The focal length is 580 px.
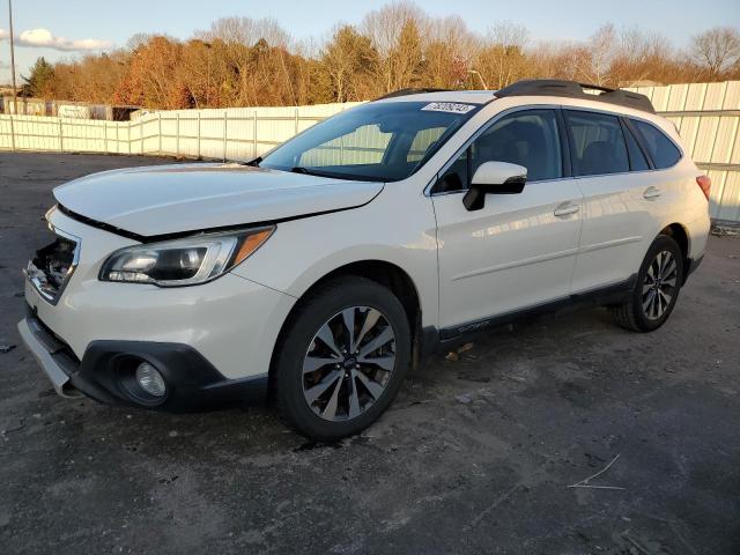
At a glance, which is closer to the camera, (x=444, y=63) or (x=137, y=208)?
(x=137, y=208)

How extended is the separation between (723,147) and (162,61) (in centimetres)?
5884

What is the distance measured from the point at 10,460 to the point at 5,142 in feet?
135

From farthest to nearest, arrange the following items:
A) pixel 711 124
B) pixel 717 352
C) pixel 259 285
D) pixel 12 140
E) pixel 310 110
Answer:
pixel 12 140 > pixel 310 110 > pixel 711 124 > pixel 717 352 > pixel 259 285

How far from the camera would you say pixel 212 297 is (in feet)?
7.36

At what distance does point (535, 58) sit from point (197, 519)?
38.8 m

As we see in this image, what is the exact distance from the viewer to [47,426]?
2850mm

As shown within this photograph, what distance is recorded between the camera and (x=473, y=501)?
7.91 feet

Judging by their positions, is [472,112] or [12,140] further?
[12,140]

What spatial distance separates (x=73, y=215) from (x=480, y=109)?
2.18 meters

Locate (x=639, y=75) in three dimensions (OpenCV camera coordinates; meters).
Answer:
(16.60, -12.40, 35.62)

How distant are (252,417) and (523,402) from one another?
153 cm

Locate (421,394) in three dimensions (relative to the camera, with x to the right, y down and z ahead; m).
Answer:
(0.30, 0.68, 3.38)

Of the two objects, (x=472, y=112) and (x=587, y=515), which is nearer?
(x=587, y=515)

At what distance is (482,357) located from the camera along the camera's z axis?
13.1 feet

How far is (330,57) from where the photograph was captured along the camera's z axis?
44281mm

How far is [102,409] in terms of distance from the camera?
9.87 feet

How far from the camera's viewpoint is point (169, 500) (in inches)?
92.2

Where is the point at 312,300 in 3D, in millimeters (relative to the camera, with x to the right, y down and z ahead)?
(-250, 98, 2527)

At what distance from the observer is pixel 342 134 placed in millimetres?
3863

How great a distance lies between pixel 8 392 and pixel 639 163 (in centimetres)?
437

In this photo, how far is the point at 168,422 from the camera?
2926 millimetres

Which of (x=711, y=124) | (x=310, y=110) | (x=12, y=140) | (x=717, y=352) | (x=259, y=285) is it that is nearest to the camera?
(x=259, y=285)
